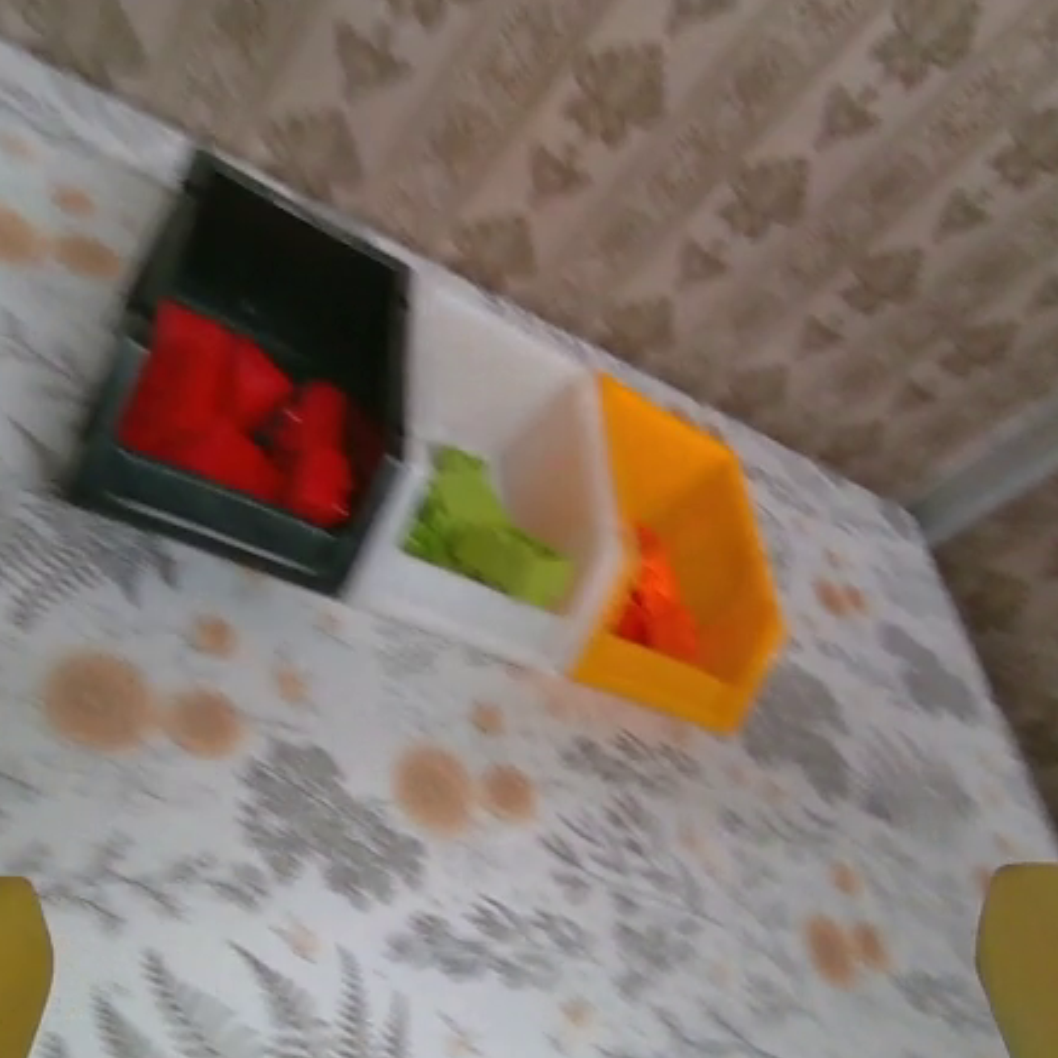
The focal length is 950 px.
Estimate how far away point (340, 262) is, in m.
0.470
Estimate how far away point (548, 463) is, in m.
0.533
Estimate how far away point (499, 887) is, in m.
0.410
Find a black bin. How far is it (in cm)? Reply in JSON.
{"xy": [240, 257], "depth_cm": 46.6}
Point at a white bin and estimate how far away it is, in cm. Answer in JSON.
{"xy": [499, 395], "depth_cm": 54.5}
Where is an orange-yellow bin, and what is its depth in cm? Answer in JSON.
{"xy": [676, 475], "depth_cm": 59.2}
